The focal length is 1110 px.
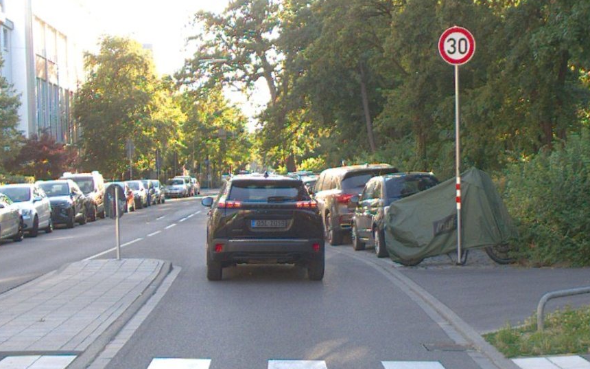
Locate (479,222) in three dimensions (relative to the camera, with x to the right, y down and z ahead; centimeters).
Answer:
(306, 61, 1821)

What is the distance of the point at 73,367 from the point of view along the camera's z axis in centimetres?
913

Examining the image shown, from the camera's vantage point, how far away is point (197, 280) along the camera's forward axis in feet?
55.0

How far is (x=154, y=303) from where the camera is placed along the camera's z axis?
547 inches

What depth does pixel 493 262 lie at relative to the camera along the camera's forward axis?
60.6 feet

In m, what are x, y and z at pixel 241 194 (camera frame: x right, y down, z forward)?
(-0.77, 0.15, 15.99)

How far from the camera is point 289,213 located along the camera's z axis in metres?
15.9

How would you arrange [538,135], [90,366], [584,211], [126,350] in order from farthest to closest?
[538,135] → [584,211] → [126,350] → [90,366]

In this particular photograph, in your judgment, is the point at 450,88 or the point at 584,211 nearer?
the point at 584,211

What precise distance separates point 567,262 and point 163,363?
9.55 metres

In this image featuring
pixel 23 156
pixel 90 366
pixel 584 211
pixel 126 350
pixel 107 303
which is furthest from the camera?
pixel 23 156

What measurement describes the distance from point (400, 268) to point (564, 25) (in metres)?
4.66

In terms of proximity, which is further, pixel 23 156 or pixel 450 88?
pixel 23 156

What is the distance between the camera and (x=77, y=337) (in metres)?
10.8

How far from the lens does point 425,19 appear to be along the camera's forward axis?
2639cm

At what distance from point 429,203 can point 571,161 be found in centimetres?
244

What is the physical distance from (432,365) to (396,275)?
8.21 meters

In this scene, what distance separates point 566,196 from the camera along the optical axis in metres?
17.6

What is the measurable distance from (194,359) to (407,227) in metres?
9.46

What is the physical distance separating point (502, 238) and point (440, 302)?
474 cm

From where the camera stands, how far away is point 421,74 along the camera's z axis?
3291 centimetres

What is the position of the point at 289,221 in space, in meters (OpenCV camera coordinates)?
(-0.08, 0.50, 15.84)
